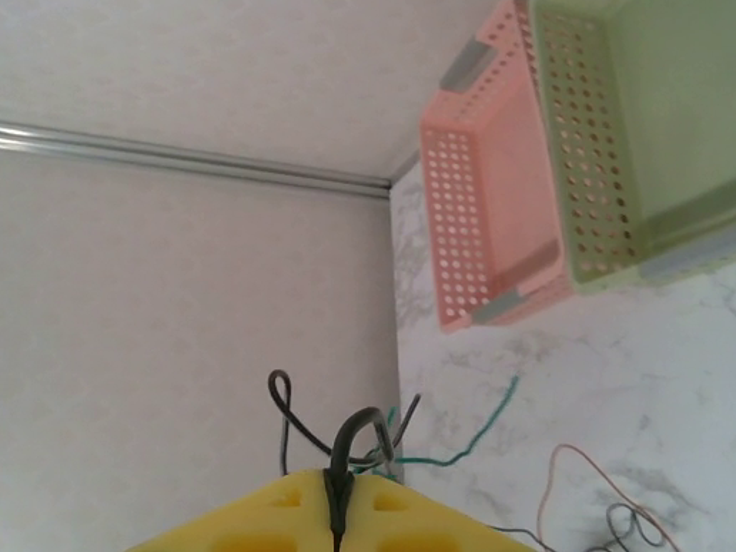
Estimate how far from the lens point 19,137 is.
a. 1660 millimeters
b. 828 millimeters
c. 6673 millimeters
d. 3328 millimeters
b. 828 millimeters
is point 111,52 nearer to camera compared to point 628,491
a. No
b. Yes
a. No
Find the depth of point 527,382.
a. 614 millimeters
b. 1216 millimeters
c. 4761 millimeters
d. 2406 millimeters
a. 614 millimeters
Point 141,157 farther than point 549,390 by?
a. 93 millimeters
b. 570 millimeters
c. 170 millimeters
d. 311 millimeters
d. 311 millimeters
